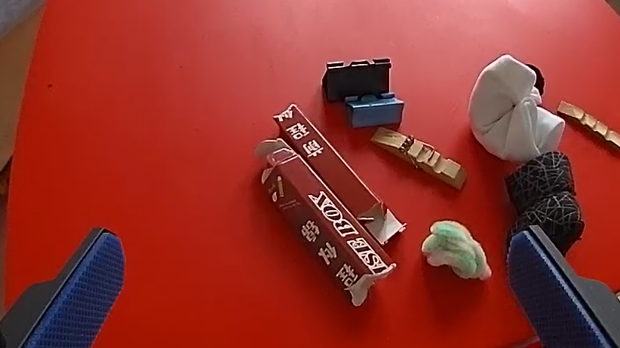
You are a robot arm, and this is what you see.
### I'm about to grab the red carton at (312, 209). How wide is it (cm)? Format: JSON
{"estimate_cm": 2.7}

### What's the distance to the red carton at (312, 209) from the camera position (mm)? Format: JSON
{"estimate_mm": 219}

